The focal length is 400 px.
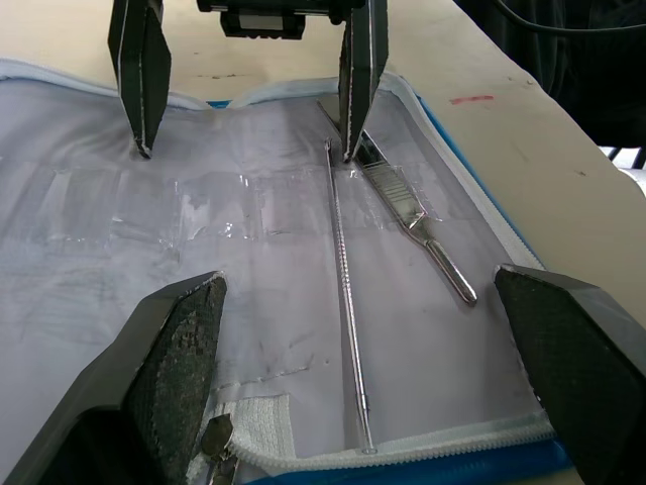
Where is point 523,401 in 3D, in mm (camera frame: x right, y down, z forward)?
(42, 34, 83)

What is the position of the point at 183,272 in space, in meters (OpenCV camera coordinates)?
(-0.038, 0.008, 0.107)

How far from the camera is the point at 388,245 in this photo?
113 mm

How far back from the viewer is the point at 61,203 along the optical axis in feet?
0.407

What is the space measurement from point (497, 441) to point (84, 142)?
0.539 feet

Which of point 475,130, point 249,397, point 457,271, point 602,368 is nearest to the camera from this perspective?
point 602,368

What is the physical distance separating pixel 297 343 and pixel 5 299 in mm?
74

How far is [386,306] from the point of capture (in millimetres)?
99

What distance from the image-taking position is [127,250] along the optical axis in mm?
111

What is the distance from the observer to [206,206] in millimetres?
124

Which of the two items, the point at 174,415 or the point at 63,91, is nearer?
the point at 174,415

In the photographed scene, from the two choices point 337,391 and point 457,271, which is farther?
point 457,271

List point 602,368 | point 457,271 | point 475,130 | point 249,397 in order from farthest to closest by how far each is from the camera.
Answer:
point 475,130 → point 457,271 → point 249,397 → point 602,368

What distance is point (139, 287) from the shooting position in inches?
4.05

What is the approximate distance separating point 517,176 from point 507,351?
0.069m

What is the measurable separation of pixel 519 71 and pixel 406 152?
0.101m

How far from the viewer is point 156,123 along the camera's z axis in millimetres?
146

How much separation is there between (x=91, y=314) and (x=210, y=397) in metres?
0.038

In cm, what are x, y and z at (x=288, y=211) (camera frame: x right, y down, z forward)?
(-1.1, -0.9, 12.2)

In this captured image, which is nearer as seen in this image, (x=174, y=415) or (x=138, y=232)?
(x=174, y=415)

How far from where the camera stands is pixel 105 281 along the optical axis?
103mm

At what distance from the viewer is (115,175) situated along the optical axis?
0.136 metres

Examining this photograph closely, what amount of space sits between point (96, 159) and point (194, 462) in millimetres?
115
